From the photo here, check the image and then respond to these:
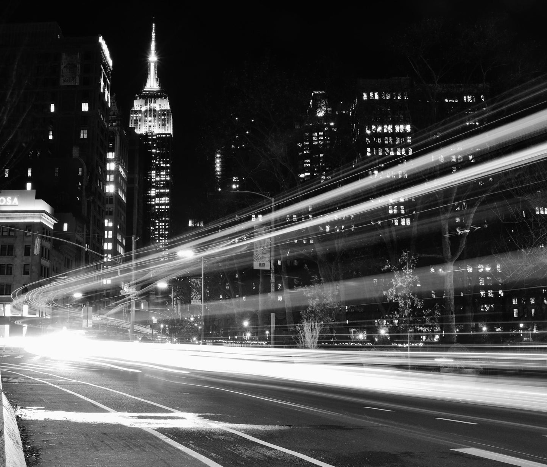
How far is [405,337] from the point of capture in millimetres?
36500

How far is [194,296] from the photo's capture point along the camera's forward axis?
68750mm

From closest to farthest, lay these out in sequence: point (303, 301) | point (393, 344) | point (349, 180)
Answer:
point (393, 344) < point (349, 180) < point (303, 301)

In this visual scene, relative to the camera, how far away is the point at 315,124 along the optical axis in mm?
36438

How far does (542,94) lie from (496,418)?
19.7 m

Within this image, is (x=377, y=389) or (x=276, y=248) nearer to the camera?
(x=377, y=389)

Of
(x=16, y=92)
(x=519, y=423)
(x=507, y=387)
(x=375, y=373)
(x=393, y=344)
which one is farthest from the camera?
(x=393, y=344)

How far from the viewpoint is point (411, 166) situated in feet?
106

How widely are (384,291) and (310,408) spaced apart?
1227 inches

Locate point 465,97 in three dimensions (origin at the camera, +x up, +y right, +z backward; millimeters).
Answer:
(7325, 10302, -31312)

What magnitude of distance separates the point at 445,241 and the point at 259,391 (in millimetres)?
16178

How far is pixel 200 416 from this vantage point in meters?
11.4

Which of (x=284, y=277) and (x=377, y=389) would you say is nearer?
(x=377, y=389)

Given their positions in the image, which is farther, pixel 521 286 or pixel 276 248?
pixel 276 248

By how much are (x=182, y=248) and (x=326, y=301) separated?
27.5m

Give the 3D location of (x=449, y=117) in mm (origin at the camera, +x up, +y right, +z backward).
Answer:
(6053, 9233, -30531)

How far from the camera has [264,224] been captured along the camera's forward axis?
44.6 m

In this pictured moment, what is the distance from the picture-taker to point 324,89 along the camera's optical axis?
3653 cm

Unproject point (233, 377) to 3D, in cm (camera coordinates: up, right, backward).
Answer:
(-599, -166, -2433)

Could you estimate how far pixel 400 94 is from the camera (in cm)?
3281

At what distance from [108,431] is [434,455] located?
5011 mm

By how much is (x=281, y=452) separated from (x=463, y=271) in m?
38.3

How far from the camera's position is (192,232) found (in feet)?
206
